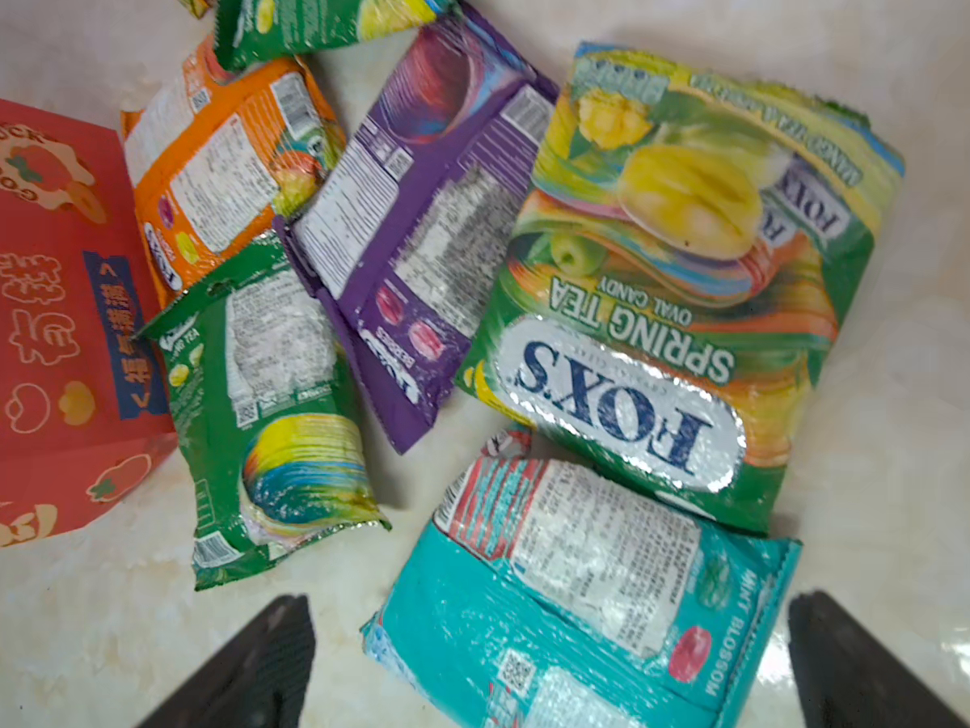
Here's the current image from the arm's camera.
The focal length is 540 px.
<question>Within the frame, could more equal-width items be lined up side by side to the right of the yellow-green packet @ column 681, row 282 than to its left?</question>
<answer>No</answer>
<question>If the camera had to dodge the yellow-green packet @ column 681, row 282, which way should it dodge, left or right?</question>
<answer>Left</answer>
